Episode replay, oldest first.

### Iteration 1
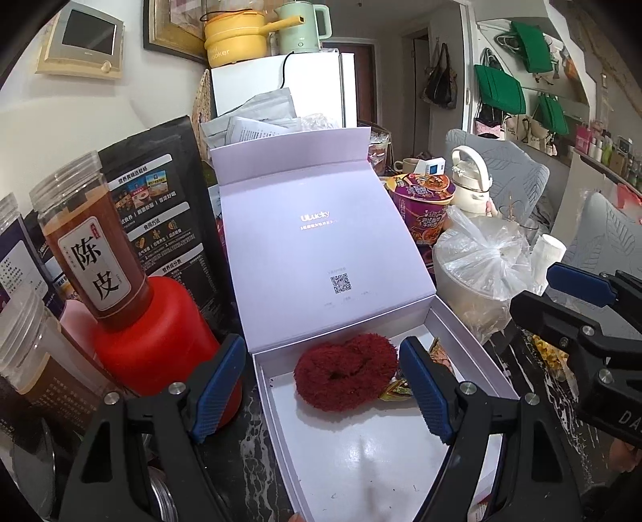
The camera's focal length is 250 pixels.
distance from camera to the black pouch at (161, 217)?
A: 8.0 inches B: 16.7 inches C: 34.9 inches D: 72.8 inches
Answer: A
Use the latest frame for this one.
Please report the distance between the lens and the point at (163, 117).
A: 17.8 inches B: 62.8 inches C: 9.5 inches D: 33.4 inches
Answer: A

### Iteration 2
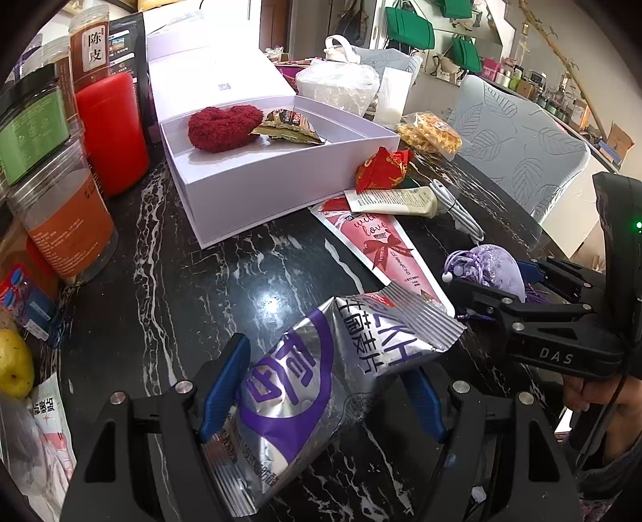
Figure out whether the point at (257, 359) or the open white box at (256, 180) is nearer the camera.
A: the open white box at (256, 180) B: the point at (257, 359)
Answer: B
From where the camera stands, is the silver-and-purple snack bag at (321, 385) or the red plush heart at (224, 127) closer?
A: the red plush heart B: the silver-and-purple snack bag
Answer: B
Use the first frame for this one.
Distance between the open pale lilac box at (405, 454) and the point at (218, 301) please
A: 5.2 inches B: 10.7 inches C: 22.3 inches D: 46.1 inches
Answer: B
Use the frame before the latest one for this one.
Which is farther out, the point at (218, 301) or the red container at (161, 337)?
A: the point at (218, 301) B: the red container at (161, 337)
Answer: A

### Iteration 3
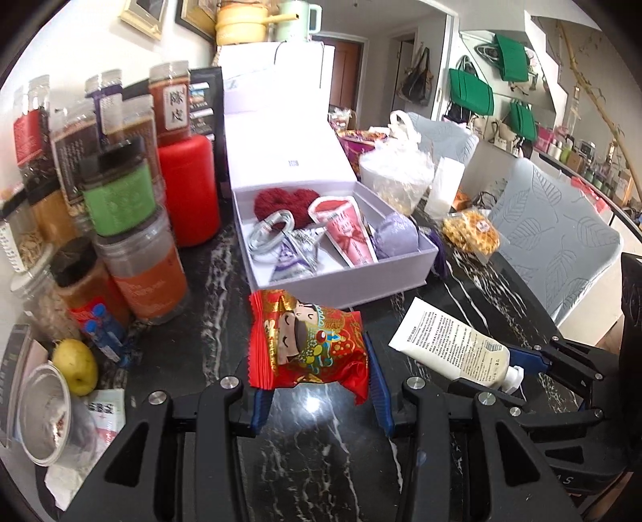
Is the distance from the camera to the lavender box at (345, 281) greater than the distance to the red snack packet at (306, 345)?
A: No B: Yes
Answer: B
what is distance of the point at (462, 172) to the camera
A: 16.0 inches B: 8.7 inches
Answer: A
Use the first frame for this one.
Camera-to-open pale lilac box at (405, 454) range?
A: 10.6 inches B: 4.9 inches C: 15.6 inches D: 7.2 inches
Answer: D
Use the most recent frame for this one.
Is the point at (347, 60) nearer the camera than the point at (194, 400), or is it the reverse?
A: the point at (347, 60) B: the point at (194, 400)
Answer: B
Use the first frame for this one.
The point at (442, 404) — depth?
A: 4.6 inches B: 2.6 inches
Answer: B
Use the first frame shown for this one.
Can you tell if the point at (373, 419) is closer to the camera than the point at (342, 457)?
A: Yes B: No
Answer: B
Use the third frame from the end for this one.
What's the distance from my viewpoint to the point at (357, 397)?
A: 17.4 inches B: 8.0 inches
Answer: B
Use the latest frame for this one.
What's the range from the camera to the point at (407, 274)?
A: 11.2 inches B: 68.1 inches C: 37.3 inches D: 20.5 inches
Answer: A
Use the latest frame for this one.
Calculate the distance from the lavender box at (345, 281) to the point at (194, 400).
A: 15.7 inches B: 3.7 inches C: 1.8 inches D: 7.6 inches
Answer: D
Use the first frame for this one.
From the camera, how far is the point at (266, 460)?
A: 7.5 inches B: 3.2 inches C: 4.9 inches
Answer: A
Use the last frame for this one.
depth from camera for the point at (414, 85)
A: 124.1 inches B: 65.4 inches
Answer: B
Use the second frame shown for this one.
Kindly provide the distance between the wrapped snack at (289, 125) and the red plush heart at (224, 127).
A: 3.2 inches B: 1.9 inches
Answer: A
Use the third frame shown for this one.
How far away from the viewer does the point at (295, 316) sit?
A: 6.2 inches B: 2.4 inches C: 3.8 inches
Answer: C
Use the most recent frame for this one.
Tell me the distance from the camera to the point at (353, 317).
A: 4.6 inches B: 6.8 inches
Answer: A
